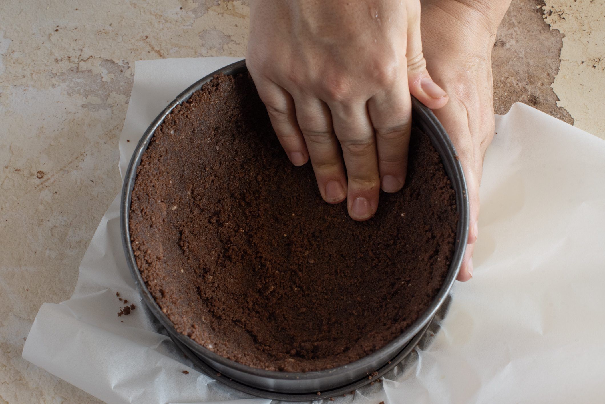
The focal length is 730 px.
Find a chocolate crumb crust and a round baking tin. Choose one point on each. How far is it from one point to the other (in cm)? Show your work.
Chocolate crumb crust: at (279, 241), depth ≈ 48.2 cm
Round baking tin: at (325, 375), depth ≈ 37.4 cm
Difference in the image plane ≈ 6.8 cm
Depth difference = 48.2 − 37.4 = 10.8 cm
Straight-line distance = √(difference in the image plane² + depth difference²) = √(6.8² + 10.8²) = 12.8 cm
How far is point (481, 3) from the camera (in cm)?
50.2
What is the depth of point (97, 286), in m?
0.464
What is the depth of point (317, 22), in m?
0.368
